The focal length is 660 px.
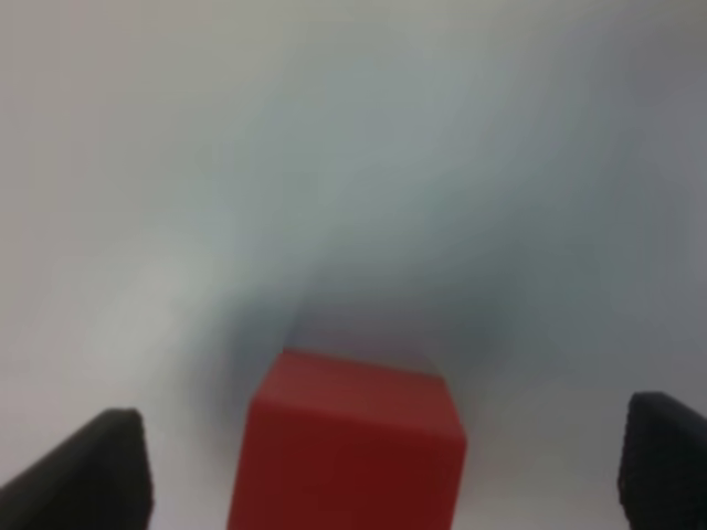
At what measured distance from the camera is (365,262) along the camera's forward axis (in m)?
0.167

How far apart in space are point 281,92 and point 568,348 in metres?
0.095

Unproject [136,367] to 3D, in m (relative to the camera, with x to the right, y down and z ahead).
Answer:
(-0.055, 0.025, 0.171)

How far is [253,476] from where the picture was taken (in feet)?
0.417

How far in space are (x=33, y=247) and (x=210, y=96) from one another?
0.059 meters

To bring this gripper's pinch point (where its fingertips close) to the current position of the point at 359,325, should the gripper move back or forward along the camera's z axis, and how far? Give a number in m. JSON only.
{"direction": "forward", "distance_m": 0.049}

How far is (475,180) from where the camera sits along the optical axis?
6.46 inches

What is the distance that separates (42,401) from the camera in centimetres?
17.2

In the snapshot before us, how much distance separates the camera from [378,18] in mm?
161

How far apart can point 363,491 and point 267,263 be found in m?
0.064

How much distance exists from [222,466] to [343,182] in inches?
3.12

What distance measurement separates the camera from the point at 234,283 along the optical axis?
168 millimetres

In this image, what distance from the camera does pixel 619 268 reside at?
6.50 inches

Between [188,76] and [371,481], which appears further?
[188,76]

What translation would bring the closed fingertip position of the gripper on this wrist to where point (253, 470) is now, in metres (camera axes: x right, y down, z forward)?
(-0.023, 0.008, 0.007)

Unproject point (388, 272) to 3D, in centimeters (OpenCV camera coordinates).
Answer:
(0.9, 0.1, 16.7)

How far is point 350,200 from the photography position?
0.543 ft

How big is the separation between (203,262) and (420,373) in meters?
0.062

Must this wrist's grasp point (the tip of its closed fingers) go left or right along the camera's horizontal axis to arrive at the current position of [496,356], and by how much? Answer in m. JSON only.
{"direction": "right", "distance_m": 0.032}

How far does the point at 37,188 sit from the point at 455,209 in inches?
4.10

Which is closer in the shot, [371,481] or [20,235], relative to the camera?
[371,481]

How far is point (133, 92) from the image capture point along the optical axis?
164mm

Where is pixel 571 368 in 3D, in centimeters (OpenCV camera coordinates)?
(5.5, 2.5, 16.8)

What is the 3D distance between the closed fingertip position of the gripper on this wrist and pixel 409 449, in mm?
10
